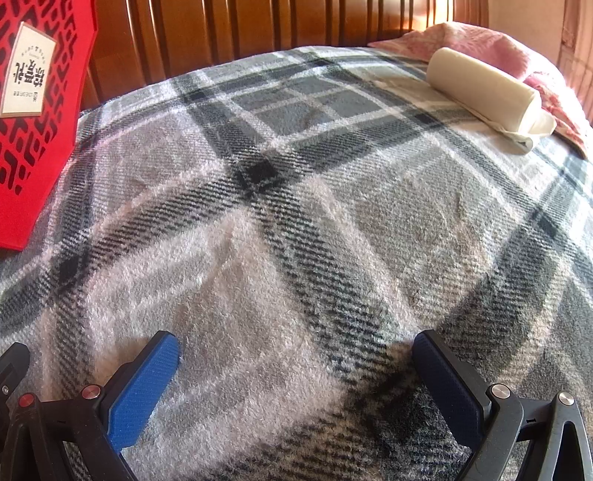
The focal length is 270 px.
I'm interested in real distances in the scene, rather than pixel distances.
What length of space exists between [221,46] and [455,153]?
0.367 meters

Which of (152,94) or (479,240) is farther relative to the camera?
(152,94)

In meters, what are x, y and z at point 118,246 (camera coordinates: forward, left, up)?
(0.127, 0.094, 0.001)

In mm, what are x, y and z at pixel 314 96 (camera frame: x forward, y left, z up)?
(228, -19, 141)

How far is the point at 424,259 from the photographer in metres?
0.119

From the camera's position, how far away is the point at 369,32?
42.7cm

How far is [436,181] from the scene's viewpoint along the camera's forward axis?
0.502 feet

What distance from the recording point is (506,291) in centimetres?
10.7

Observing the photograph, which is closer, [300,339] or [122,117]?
[300,339]

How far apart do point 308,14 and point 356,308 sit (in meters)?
0.497

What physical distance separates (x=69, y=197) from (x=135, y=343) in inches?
5.72

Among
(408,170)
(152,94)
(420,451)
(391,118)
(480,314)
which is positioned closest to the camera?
(420,451)

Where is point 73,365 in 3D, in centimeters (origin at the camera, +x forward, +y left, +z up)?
(8.4, 9.8, -5.2)

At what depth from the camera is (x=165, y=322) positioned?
10.3 cm

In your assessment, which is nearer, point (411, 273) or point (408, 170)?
point (411, 273)

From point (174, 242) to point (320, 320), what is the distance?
0.080 m

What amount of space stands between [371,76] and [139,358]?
34.2cm

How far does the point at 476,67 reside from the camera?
21.2 cm

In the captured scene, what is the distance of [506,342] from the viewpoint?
0.092 meters

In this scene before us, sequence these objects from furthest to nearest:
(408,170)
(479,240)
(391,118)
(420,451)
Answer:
1. (391,118)
2. (408,170)
3. (479,240)
4. (420,451)

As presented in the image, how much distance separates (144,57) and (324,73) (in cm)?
25.7

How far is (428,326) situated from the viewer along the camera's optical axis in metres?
0.100

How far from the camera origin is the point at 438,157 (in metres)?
0.170
